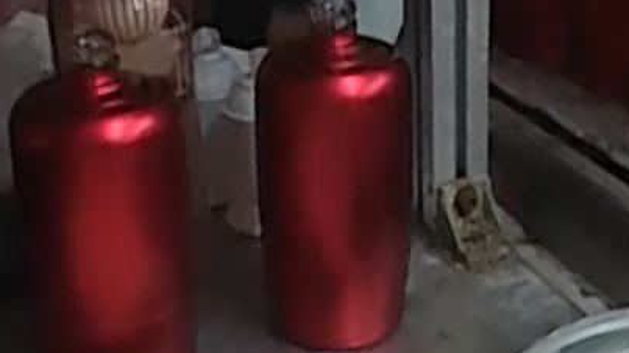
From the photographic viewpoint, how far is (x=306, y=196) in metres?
0.651

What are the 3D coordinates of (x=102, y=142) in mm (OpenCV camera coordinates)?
(-101, -16, 559)

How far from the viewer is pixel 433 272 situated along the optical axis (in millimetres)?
724

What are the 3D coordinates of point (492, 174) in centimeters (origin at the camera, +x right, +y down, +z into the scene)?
(12.2, -0.2, 79.3)

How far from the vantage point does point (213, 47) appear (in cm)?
81.0

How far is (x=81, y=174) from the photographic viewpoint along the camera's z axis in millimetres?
591

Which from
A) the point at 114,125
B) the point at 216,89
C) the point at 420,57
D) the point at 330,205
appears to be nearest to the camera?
the point at 114,125

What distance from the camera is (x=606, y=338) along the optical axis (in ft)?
1.853

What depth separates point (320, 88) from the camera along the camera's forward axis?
61.1 centimetres

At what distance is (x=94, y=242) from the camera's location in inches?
25.79

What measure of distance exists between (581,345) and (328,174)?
16.7 cm

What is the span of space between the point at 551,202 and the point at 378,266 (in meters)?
0.188

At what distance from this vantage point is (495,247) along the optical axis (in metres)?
0.739

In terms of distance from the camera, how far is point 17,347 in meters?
0.714

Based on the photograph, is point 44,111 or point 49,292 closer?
point 44,111

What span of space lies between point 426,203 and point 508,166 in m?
0.071

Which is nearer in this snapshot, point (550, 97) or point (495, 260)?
point (495, 260)

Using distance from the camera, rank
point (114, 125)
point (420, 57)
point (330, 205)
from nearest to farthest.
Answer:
point (114, 125), point (330, 205), point (420, 57)

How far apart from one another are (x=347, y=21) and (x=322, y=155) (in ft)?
0.256

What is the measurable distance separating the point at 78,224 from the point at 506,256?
10.77 inches

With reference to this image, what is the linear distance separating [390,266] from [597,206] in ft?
0.595

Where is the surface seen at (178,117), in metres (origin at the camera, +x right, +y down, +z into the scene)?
(-0.067, -0.029, 0.580)

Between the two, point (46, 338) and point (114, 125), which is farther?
point (46, 338)
